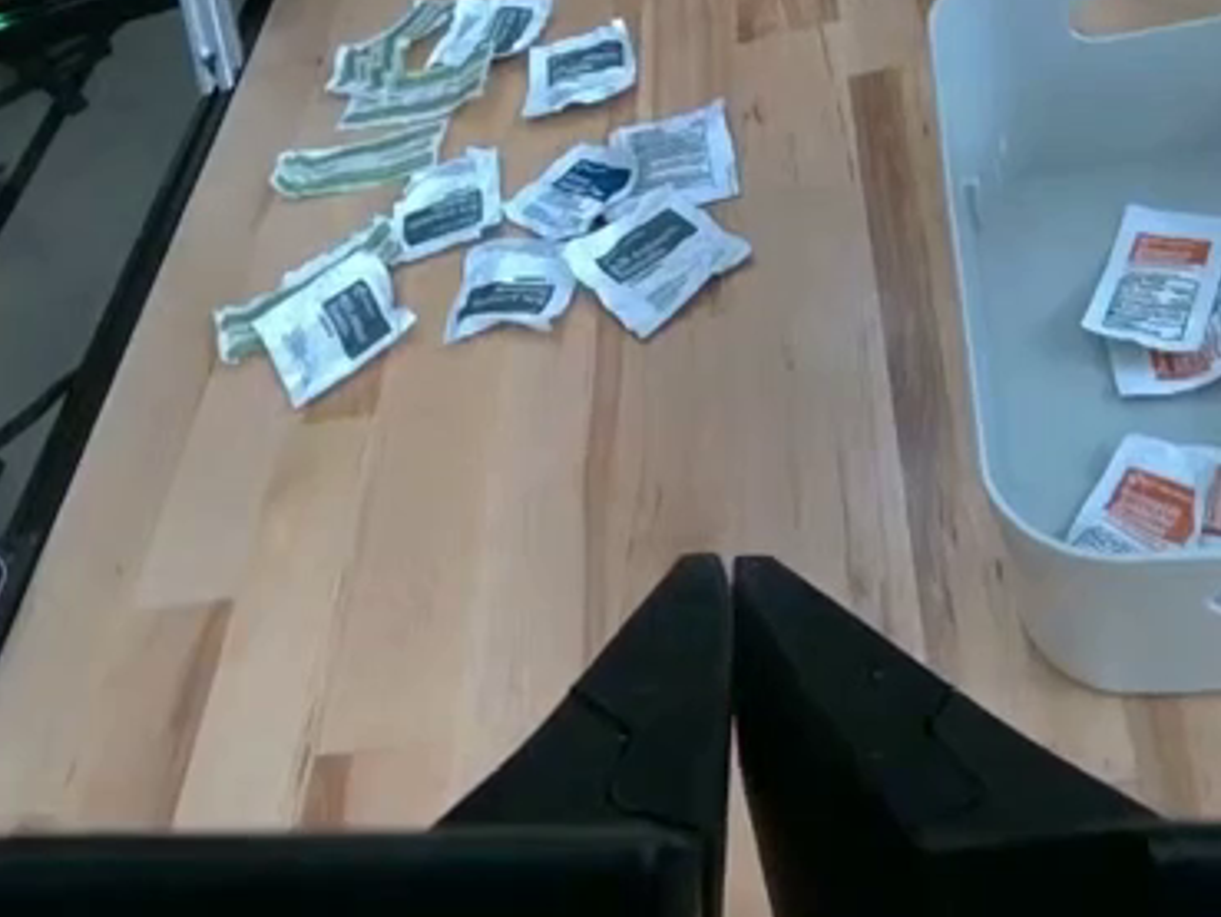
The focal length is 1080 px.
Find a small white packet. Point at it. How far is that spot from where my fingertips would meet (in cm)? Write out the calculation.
Where the fingertips would meet: pixel (743, 590), depth ≈ 10.9 cm
Small white packet: pixel (679, 147), depth ≈ 42.4 cm
Forward = object depth - fingertip depth = 42.4 - 10.9 = 31.5 cm
Right of the fingertips ≈ 0.6 cm
Down from the fingertips ≈ -12.1 cm
Total distance = sqrt(forward^2 + right^2 + down^2) = sqrt(31.5^2 + 0.6^2 + (-12.1)^2) = 33.7 cm
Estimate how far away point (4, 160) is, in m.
2.501
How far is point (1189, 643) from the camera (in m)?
0.227
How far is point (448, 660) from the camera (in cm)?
31.6
